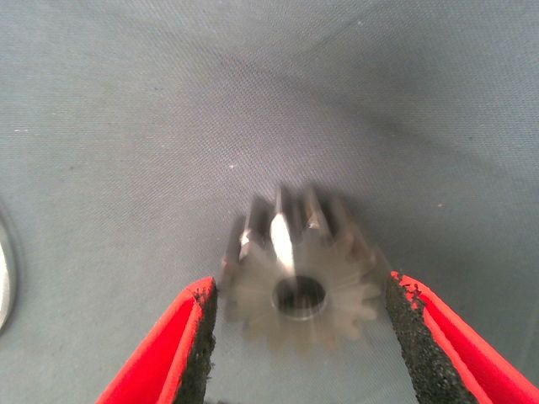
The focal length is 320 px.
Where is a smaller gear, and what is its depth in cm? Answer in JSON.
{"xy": [300, 267], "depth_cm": 8.7}
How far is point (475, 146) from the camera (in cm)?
11.3
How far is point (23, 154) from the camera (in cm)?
11.5
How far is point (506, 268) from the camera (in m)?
0.130
